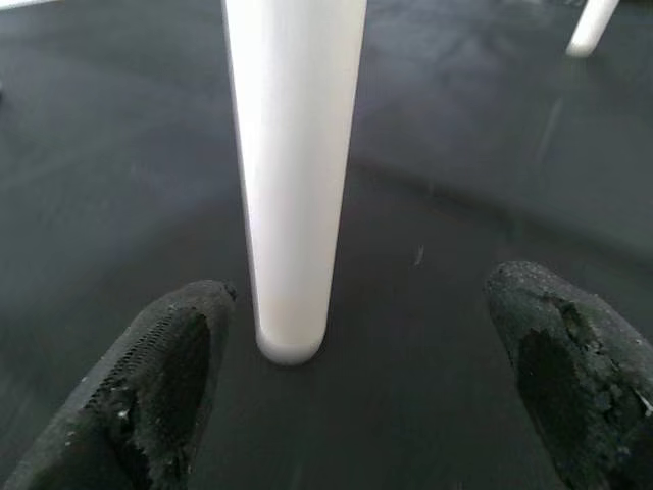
Seen from the camera, pixel column 521, row 178 lies at a depth of twenty-six centimetres.
As far as I can tell, pixel column 288, row 347 is fifteen centimetres from the camera.
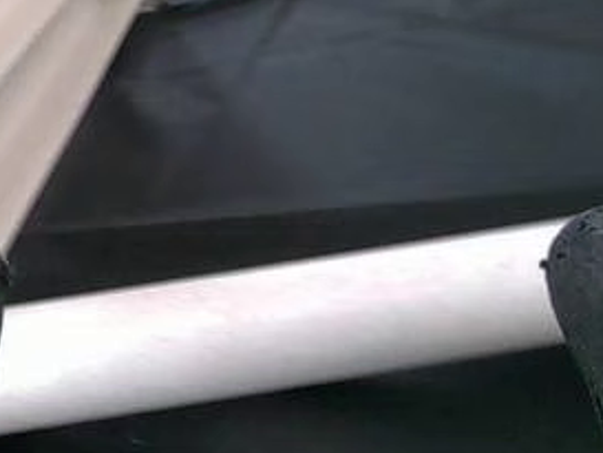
Seen from the camera, pixel column 354, row 370 lies at a depth of twenty-two centimetres.
As far as I can tell, pixel column 418, row 27 is fifty centimetres from the camera.
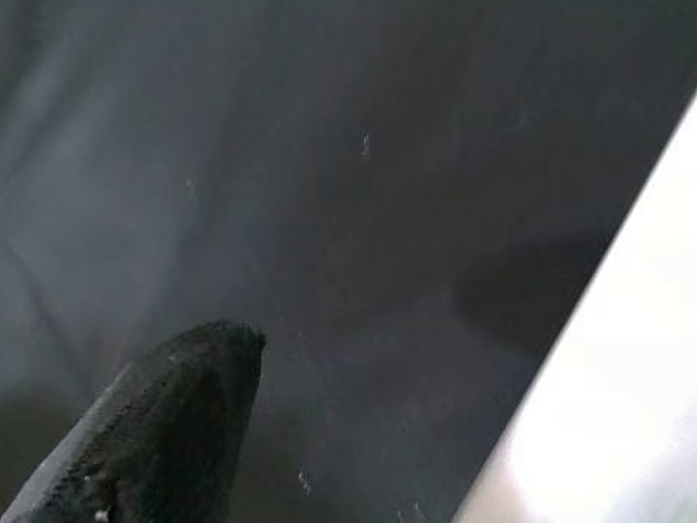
Seen from the camera, pixel column 187, row 513 lies at a depth of seven centimetres.
As far as I can tell, pixel column 189, row 419 is seven centimetres from the camera.
